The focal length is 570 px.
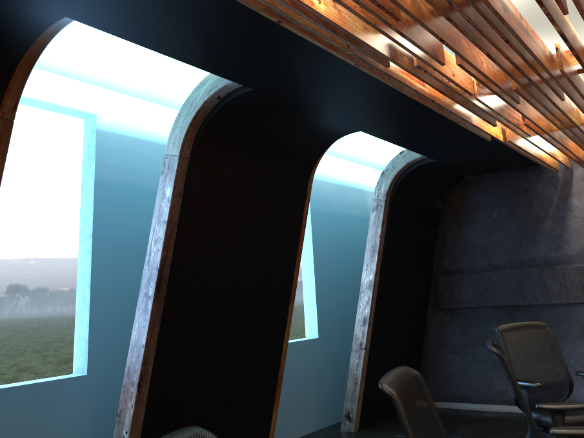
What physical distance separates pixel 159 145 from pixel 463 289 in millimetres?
4636

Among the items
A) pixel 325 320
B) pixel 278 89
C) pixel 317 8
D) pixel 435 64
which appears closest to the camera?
pixel 317 8

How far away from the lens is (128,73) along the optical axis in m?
4.92

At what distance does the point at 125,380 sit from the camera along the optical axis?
14.5 ft

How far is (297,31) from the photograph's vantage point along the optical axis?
2.92 meters

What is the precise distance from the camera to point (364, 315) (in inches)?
275

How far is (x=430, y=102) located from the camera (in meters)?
4.28

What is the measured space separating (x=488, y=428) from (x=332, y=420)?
1888 mm

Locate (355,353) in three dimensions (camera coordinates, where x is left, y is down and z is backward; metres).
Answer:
(-0.77, 1.59, -7.03)

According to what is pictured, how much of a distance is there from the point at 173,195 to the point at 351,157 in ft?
15.0

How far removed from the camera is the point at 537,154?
20.6 ft

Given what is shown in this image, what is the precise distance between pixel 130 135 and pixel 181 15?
2.71 meters

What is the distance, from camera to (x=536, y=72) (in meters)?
3.69

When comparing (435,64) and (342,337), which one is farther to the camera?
(342,337)

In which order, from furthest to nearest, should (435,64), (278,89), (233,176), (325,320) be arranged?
1. (325,320)
2. (233,176)
3. (278,89)
4. (435,64)

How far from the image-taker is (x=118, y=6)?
9.14ft

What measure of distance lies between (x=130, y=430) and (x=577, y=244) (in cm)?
560

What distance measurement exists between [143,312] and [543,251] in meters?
5.26

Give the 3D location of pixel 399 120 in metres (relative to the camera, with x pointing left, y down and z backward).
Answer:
(-0.97, -0.88, -4.98)

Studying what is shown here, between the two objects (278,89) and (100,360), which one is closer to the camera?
(278,89)

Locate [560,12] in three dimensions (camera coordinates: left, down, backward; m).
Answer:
(-1.56, -1.19, -3.12)

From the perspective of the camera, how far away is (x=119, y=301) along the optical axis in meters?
5.16

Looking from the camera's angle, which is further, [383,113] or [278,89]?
[383,113]
